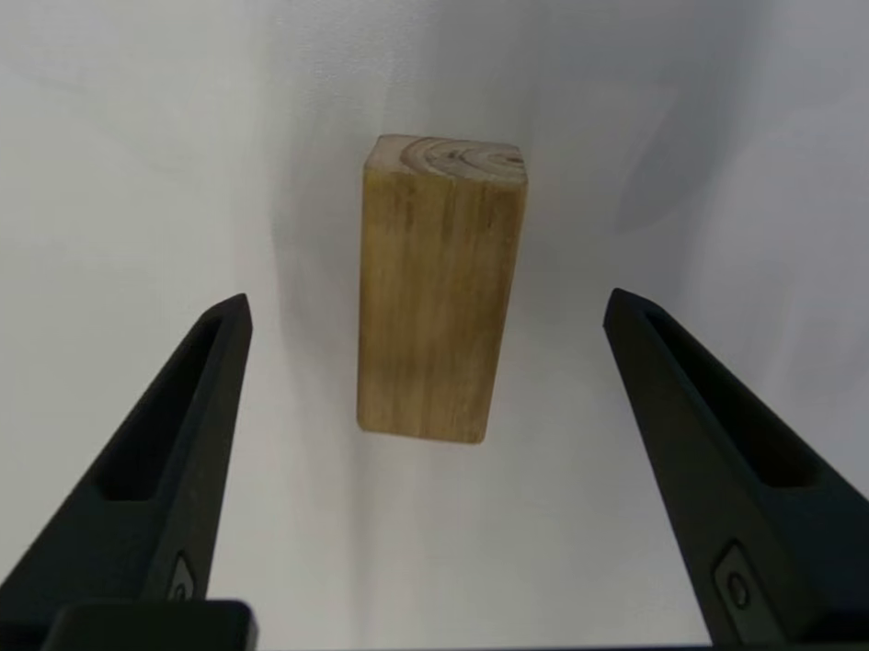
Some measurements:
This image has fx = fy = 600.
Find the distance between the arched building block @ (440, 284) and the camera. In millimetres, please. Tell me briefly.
In camera coordinates, the arched building block @ (440, 284) has a depth of 110mm.
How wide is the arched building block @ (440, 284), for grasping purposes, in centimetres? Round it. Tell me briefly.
The width across the arched building block @ (440, 284) works out to 3cm.
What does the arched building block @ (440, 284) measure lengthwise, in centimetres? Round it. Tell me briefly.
Physically, the arched building block @ (440, 284) is about 6cm in length.
